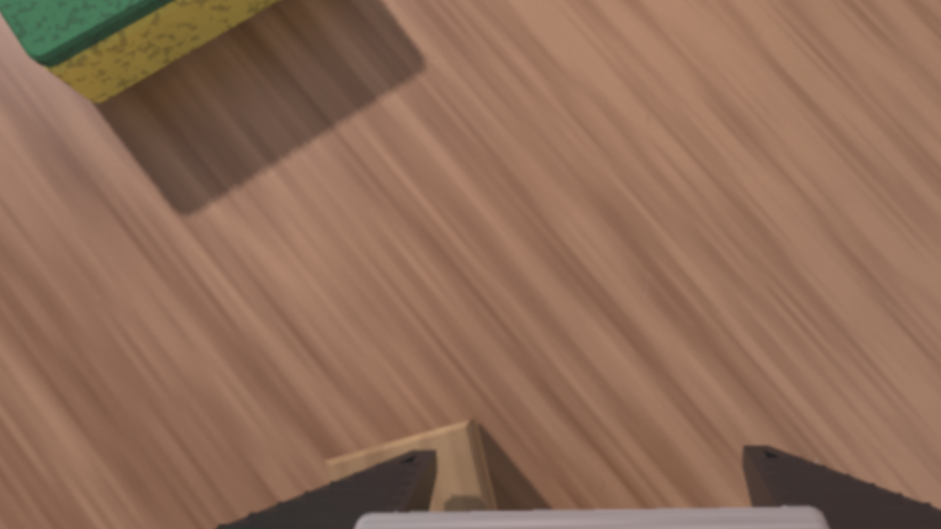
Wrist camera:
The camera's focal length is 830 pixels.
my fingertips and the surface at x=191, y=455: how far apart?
10.2 cm
